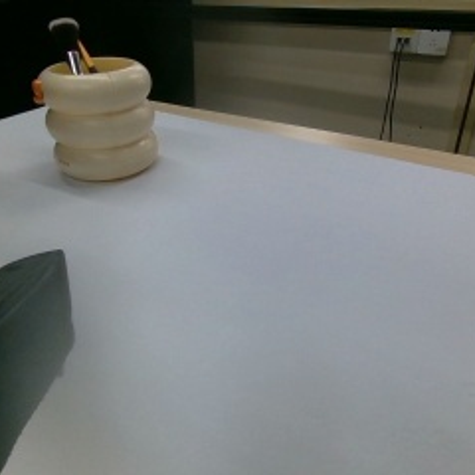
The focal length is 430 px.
object width the ringed cream holder (centimetres)	9.8
the makeup brush at (62, 26) camera depth (centimetres)	38.5
camera depth of the ringed cream holder (centimetres)	37.4
